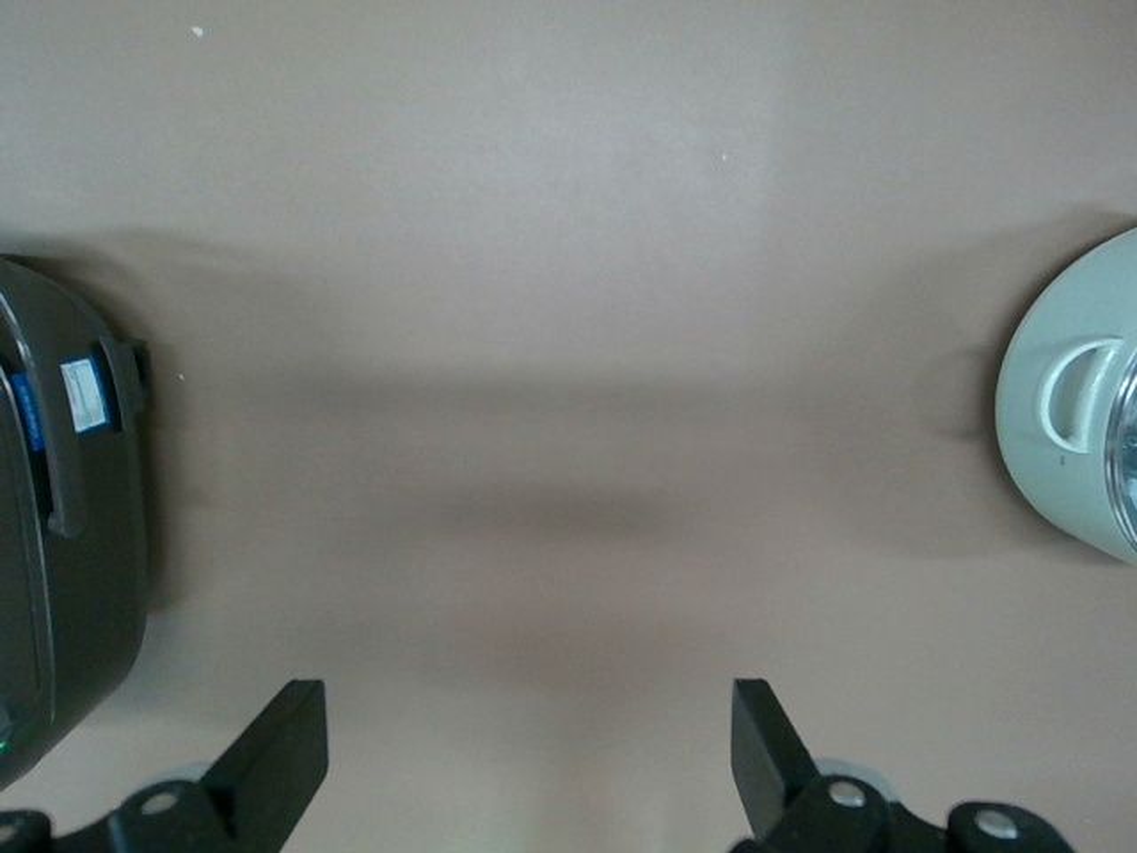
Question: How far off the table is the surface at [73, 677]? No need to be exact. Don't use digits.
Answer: Thirteen centimetres.

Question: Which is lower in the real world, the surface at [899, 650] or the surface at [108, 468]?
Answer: The surface at [899, 650].

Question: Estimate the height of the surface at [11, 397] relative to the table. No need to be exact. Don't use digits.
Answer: Fifteen centimetres.

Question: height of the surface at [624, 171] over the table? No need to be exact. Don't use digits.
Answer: Zero centimetres.

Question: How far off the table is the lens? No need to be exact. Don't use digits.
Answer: Fifty-two centimetres.

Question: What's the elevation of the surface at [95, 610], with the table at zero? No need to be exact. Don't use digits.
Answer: Eleven centimetres.

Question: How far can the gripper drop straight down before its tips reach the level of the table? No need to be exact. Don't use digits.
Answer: Thirty-eight centimetres.

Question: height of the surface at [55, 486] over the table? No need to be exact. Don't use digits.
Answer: Fourteen centimetres.

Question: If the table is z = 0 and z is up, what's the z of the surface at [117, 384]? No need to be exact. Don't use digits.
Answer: Six centimetres.

